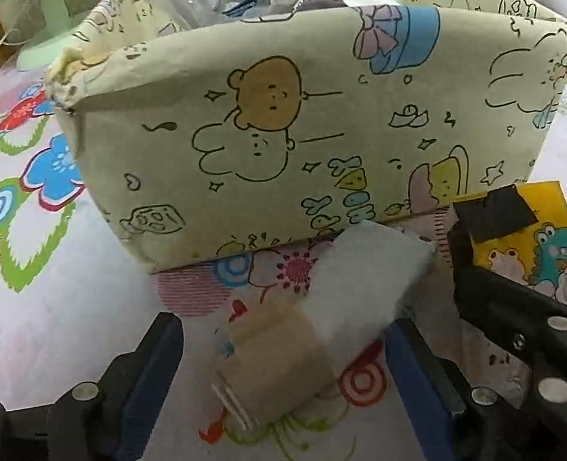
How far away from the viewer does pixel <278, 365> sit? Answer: Approximately 11.2 centimeters.
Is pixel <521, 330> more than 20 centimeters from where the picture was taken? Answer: No.
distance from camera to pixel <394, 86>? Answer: Approximately 10.3 centimeters.
